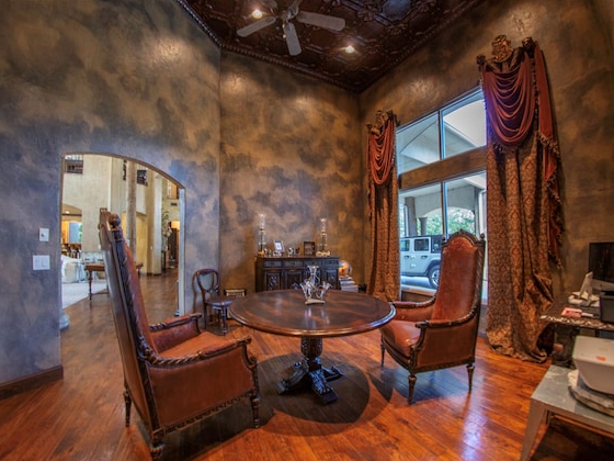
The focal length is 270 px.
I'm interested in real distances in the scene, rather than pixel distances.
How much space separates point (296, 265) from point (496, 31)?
4.44 meters

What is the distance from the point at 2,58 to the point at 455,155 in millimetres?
5381

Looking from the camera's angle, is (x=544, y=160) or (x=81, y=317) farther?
(x=81, y=317)

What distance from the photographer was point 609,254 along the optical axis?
6.98 feet

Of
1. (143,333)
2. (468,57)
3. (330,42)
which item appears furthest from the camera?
(330,42)

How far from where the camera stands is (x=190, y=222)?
13.6 ft

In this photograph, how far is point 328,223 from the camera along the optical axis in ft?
18.6

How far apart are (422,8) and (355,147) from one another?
105 inches

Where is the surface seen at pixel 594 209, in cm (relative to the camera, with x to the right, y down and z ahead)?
(297, -22, 270)

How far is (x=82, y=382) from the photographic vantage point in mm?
2551

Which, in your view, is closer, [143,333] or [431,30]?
[143,333]

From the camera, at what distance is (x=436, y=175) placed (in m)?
4.49

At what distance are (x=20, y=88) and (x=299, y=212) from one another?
396 cm

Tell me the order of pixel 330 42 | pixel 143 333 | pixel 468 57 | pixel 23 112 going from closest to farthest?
pixel 143 333
pixel 23 112
pixel 468 57
pixel 330 42

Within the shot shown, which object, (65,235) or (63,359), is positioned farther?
(65,235)

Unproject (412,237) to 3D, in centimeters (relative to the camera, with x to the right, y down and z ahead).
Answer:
(206, 13, 512)

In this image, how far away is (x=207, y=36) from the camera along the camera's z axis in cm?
452

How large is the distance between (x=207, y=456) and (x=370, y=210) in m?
4.78

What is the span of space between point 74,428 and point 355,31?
588 centimetres

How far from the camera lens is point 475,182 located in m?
4.01

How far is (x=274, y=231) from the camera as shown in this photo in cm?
517

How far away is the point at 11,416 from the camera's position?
2.07 m

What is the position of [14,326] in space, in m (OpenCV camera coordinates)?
(-2.55, 0.84, 2.40)
